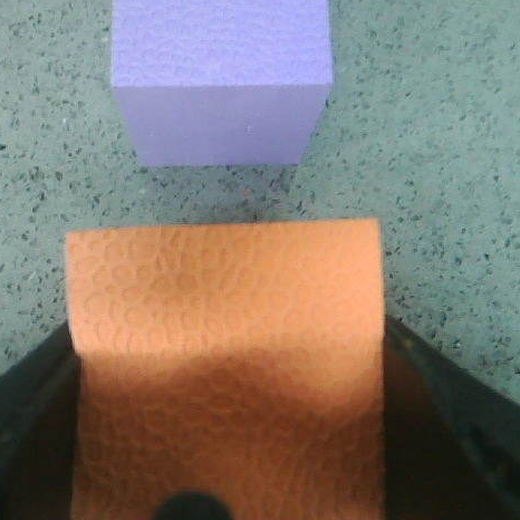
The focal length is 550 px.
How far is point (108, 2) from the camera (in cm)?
22.1
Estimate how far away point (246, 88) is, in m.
0.148
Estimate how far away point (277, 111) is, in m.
0.161
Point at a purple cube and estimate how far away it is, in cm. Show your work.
Position in the image: (222, 67)
Opposite edges: (112, 75), (331, 75)
Size in pixels = 331 - 112 = 219 px
Actual size ~ 5.9 cm
Depth = focal length * actual size / size in pixels = 550 * 5.9 / 219 = 14.8 cm
